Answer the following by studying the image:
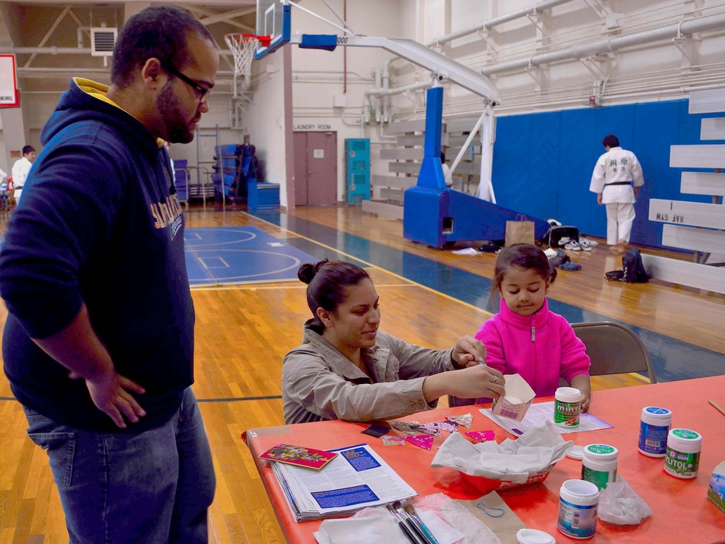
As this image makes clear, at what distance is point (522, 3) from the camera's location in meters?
13.0

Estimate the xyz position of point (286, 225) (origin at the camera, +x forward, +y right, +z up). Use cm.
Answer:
(1376, -160, 97)

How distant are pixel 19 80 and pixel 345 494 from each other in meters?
20.7

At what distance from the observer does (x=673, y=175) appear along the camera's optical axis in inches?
389

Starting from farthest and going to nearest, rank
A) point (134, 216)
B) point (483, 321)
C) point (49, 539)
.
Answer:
point (483, 321) > point (49, 539) > point (134, 216)

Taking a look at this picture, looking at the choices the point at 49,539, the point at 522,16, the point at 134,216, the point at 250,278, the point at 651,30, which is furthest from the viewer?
the point at 522,16

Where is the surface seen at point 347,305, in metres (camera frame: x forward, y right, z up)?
(2.20, -0.05, -0.11)

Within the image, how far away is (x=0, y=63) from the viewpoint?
14.0 meters

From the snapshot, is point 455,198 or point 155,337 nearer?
point 155,337

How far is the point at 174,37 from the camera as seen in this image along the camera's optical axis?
4.71 ft

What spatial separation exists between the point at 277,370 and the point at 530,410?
2998mm

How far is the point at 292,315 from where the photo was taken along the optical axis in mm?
6387

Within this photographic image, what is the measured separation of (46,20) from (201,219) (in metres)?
8.90

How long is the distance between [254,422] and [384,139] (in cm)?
1640

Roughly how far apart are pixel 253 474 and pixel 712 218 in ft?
19.7

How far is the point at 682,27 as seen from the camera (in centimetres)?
911

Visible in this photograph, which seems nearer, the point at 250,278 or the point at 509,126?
the point at 250,278

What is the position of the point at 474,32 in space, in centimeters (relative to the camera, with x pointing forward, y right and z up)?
(1444, 249, 530)

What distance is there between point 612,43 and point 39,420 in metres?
10.8

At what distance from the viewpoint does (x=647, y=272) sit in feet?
26.3

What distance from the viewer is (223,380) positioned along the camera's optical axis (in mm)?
4600

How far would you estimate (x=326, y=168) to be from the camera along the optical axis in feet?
63.8

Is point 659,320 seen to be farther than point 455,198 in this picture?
No
